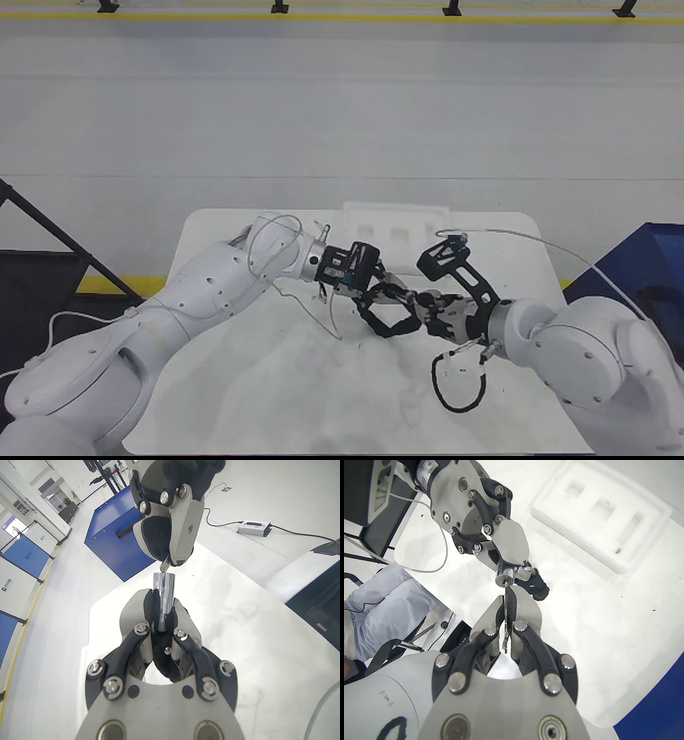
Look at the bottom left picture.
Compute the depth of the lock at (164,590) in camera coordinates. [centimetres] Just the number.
11.6
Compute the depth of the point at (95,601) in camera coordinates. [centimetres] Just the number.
175.7
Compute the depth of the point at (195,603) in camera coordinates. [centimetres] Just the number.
39.4
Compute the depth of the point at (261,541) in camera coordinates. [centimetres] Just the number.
115.0
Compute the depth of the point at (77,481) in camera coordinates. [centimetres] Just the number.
478.9
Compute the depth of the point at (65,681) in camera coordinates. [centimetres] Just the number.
124.6
